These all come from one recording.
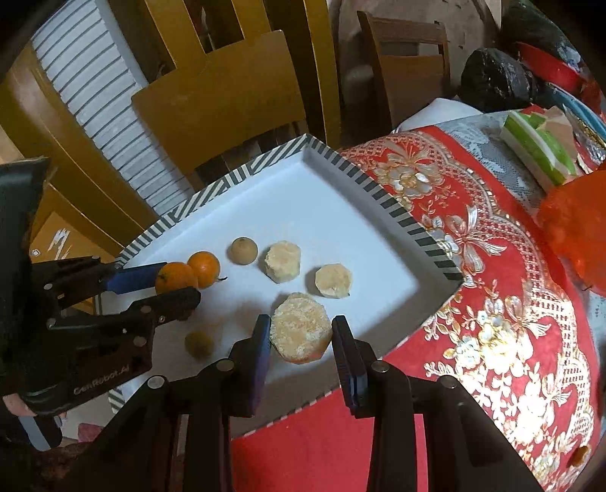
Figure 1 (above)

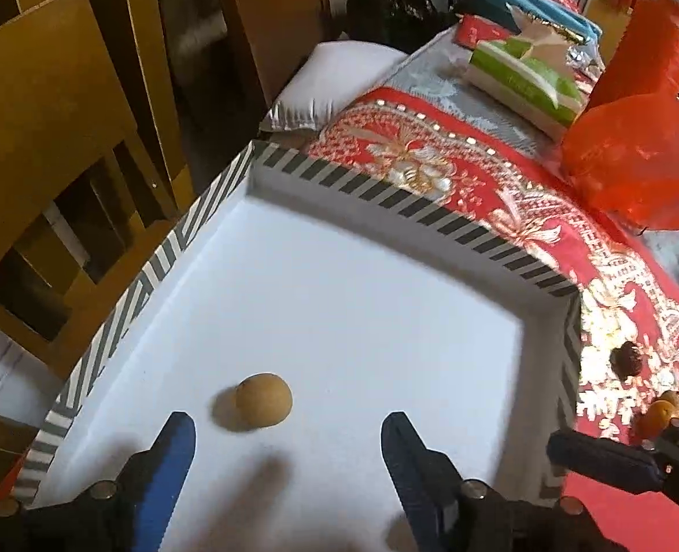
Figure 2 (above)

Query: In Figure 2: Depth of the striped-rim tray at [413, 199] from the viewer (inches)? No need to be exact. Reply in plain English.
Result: From the lens, the striped-rim tray at [413, 199] is about 8in away.
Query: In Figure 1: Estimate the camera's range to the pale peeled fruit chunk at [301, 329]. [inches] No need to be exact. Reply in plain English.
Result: The z-distance from the camera to the pale peeled fruit chunk at [301, 329] is 4in.
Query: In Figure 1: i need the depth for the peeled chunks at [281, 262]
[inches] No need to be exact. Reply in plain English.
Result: The z-distance from the camera to the peeled chunks at [281, 262] is 8in.
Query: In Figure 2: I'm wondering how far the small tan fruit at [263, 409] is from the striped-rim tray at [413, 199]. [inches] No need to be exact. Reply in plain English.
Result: The distance from the striped-rim tray at [413, 199] to the small tan fruit at [263, 409] is 6in.
